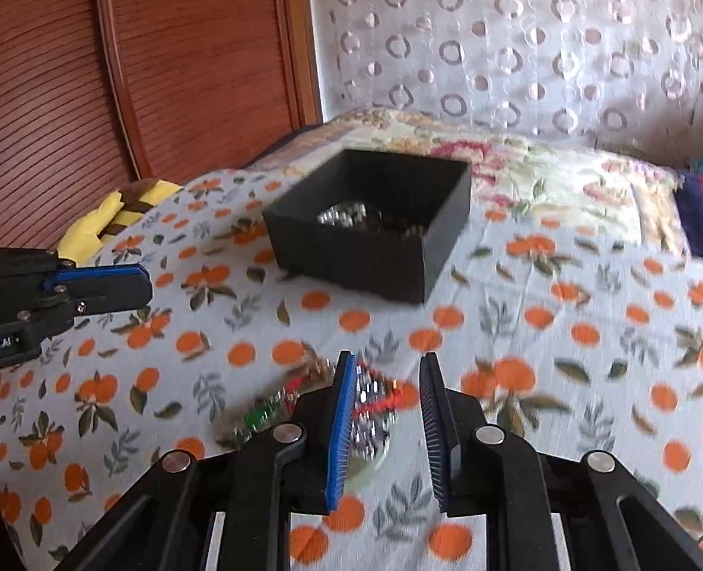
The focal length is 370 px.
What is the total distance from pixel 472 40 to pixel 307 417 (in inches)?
83.30

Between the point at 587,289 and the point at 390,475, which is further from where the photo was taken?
the point at 587,289

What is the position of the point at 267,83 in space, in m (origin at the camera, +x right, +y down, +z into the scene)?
(-0.320, -0.727, 1.161)

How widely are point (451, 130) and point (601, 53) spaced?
1068 millimetres

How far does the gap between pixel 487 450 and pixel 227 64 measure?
125.0 cm

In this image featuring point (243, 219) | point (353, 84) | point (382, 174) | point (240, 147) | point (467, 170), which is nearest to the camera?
point (467, 170)

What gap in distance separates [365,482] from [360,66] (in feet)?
7.65

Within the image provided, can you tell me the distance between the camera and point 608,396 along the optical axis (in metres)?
0.17

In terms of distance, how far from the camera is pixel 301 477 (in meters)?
0.07

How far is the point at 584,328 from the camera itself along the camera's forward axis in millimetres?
208

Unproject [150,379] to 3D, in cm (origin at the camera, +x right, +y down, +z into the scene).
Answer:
(-14.5, 6.7, 22.7)

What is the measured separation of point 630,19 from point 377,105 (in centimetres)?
163.0

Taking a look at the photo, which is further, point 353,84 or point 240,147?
point 353,84

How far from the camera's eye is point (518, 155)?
1053mm

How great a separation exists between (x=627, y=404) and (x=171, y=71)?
45.59 inches

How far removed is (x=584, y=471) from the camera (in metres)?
0.06

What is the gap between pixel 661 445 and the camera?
0.14 m

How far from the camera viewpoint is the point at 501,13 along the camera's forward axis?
1399 millimetres

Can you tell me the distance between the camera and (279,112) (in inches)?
49.87

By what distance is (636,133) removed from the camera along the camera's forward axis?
4.547 feet

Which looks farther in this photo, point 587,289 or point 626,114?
point 626,114

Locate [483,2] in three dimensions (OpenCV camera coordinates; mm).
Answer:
(655, -1494, 1402)

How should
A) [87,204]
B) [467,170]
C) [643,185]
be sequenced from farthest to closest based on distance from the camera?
[643,185]
[87,204]
[467,170]
